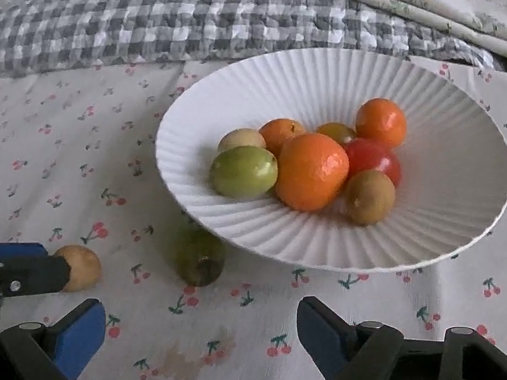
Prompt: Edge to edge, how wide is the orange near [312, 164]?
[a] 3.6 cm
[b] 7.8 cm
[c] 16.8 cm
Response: a

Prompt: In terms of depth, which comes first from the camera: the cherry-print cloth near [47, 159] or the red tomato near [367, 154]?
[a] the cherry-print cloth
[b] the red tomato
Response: b

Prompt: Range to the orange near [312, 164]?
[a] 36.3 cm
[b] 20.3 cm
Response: b

